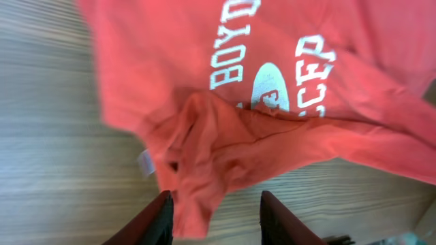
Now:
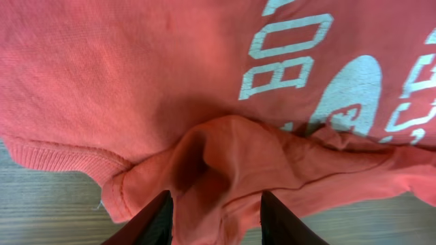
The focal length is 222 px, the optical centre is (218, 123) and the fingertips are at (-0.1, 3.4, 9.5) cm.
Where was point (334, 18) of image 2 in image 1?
[246, 46]
